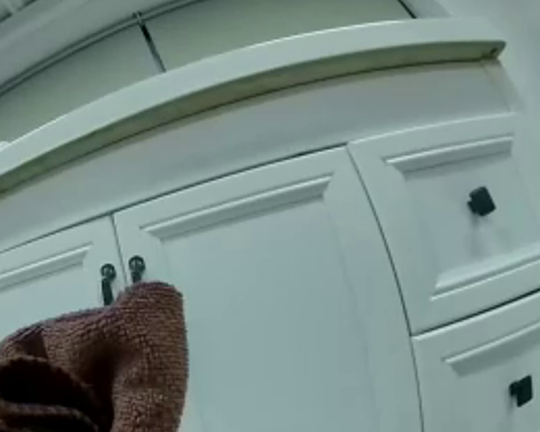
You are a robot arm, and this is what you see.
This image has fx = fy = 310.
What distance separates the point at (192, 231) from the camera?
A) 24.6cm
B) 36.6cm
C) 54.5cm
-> B)
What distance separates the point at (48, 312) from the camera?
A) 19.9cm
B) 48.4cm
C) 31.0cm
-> C)
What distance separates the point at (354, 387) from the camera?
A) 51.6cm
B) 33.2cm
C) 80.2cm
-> B)
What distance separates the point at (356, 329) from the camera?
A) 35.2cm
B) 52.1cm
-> A)
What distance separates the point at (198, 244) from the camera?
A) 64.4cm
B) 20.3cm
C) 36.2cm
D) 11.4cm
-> C)
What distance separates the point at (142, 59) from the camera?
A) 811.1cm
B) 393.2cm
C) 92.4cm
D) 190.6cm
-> D)
